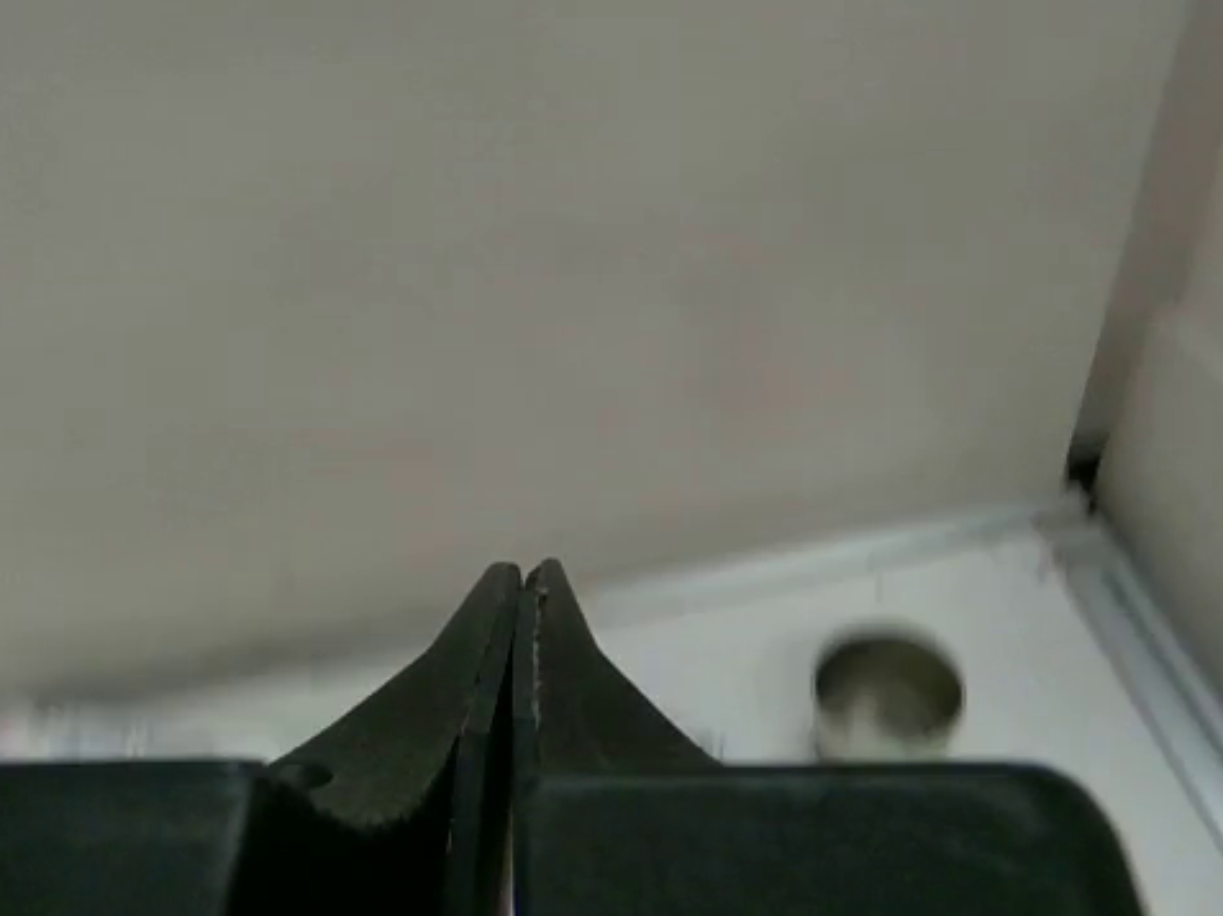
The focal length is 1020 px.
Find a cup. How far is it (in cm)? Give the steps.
Location: (883, 694)
Edge pixels: (814, 695), (962, 695)
Size in pixels = 962 − 814 = 148 px
Actual size ≈ 7.2 cm
Depth = focal length × actual size ÷ size in pixels = 1020 × 7.2 ÷ 148 = 49.6 cm
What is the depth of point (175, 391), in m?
0.545
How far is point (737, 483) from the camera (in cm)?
66.8
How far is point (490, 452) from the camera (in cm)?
61.2
